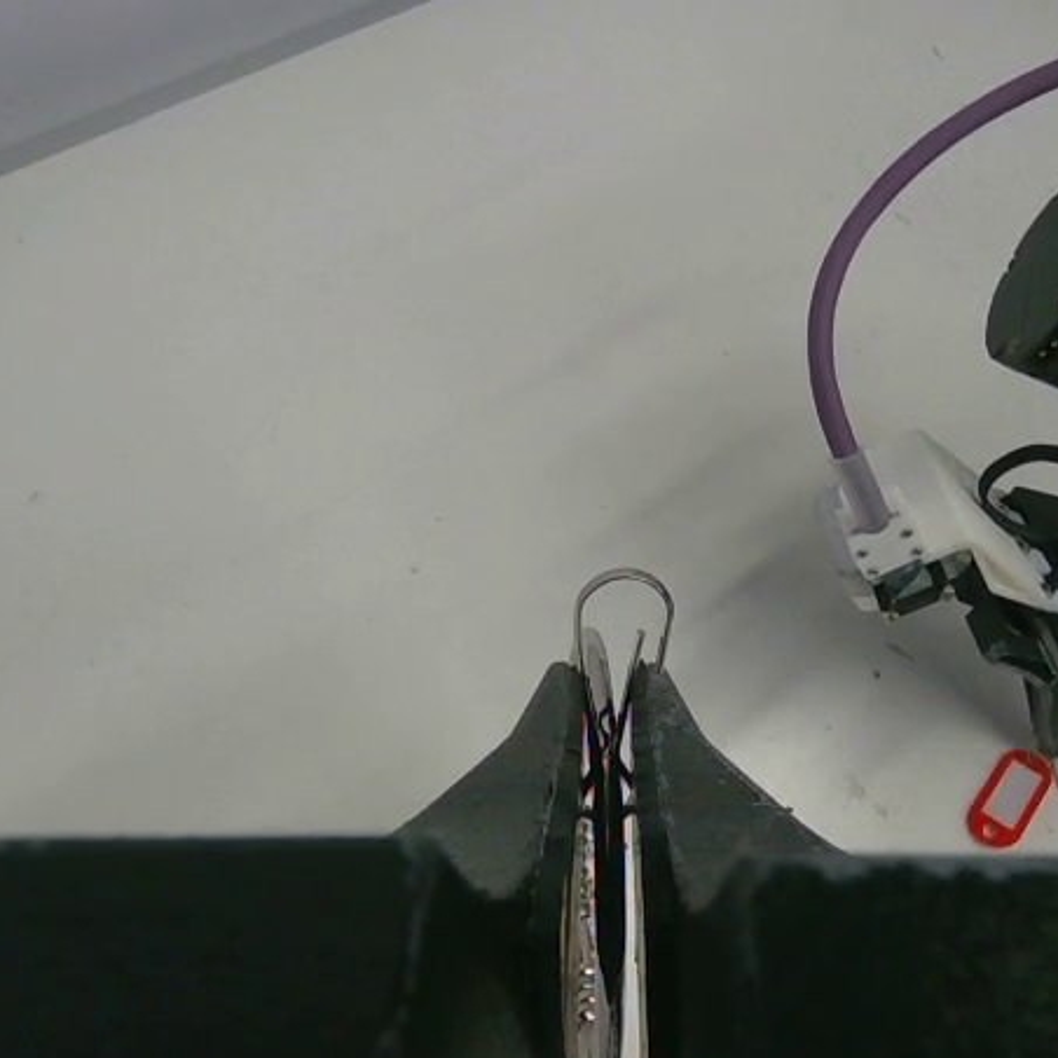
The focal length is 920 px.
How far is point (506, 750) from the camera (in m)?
0.105
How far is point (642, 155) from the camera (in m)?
0.520
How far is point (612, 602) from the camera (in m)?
0.411
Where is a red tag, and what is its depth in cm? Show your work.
Pixel: (1010, 797)
Opposite edges: (984, 784), (1033, 812)
Size in the image = sqrt((1033 - 984)**2 + (812 - 784)**2) = 56 px
True size ~ 2.5 cm
Depth = focal length * true size / size in the image = 920 * 2.5 / 56 = 41.1 cm
